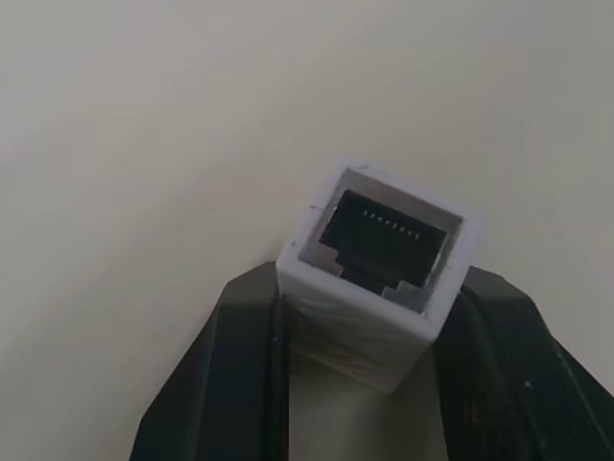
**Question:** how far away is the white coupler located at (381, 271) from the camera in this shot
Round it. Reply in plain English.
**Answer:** The camera sees the white coupler located at (381, 271) at a depth of 3 in.

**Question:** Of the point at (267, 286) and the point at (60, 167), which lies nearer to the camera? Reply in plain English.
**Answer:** Out of the point at (267, 286) and the point at (60, 167), closest to the camera is the point at (267, 286).

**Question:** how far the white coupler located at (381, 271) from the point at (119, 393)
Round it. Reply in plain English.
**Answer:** The vector from the white coupler located at (381, 271) to the point at (119, 393) has a length of 2 in.

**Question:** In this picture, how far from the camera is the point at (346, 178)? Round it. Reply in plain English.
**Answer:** Judging by eye, the point at (346, 178) is 3 in from the camera.

